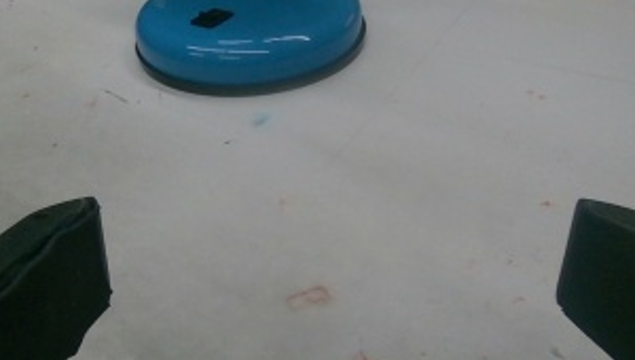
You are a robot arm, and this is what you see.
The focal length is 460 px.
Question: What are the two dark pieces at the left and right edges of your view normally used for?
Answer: They are gripper fingers, used for grasping and holding objects.

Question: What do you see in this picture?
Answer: A glossy blue rounded object with a dark rim rests on a marked, whitish surface, with my two dark gripper fingers at the left and right edges.

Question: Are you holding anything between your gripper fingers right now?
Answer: No, nothing.

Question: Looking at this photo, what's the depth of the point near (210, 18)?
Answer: 25.9 centimetres

